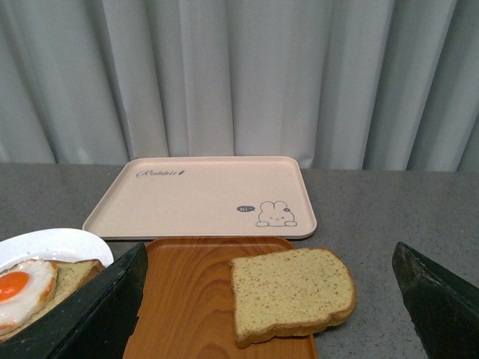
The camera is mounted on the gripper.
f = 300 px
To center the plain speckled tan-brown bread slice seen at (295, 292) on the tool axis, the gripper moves 5.6 cm to the right and 21.3 cm down.
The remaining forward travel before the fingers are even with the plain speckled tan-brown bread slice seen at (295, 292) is 16.0 cm.
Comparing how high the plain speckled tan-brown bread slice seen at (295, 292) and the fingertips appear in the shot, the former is lower.
